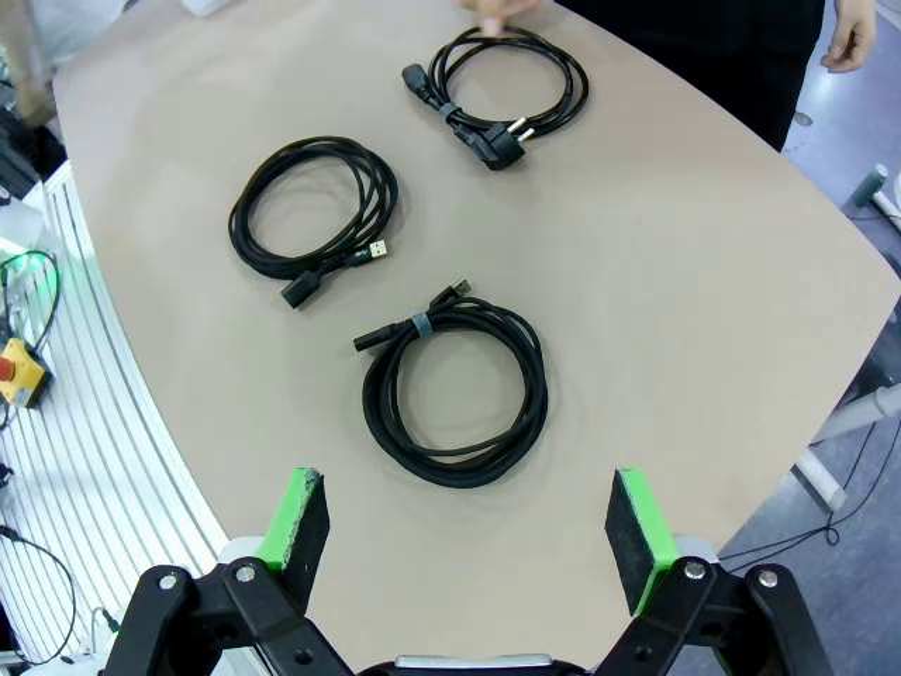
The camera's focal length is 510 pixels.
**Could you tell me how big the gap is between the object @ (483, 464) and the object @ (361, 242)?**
2.3 inches

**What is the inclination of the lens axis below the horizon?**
69 degrees

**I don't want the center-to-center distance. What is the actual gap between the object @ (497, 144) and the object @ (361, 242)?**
2.6 inches

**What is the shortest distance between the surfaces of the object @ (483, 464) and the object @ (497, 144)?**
4.1 inches

